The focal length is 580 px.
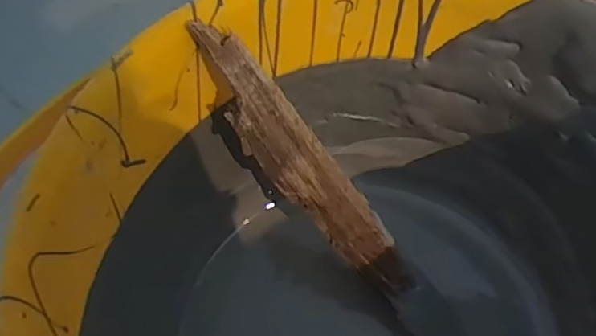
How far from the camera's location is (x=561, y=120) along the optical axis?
198mm

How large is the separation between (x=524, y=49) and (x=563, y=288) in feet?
0.333

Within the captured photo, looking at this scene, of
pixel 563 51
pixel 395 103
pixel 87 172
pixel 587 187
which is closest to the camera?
pixel 87 172

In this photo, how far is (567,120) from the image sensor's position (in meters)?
0.196

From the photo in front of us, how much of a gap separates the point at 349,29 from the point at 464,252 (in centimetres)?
12.0

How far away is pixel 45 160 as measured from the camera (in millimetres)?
143

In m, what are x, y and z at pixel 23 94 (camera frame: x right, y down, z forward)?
(-0.192, -0.051, 0.408)

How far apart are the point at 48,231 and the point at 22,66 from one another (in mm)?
321

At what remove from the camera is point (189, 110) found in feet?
0.642

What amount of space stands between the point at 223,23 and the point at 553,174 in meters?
0.132

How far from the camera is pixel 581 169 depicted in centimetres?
20.3

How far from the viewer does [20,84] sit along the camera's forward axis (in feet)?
1.355

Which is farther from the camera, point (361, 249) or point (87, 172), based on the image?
point (361, 249)

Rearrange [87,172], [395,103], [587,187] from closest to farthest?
[87,172] < [587,187] < [395,103]

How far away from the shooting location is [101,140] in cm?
16.4

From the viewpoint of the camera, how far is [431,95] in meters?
0.223

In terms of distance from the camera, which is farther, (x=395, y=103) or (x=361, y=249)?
(x=395, y=103)

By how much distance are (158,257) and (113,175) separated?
5.7 cm

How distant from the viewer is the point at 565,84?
0.189 meters

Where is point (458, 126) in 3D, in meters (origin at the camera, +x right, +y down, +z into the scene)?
(0.064, -0.017, 0.233)

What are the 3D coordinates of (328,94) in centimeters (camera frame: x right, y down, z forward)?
(1.2, -2.9, 23.3)

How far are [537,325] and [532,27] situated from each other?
0.421 ft
